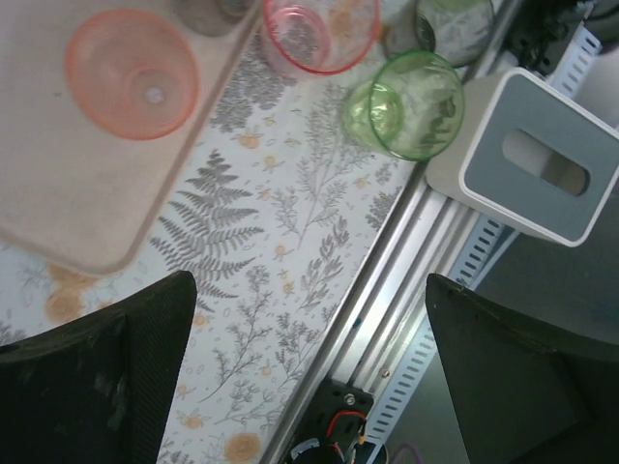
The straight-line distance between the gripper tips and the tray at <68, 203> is 27.5 cm.
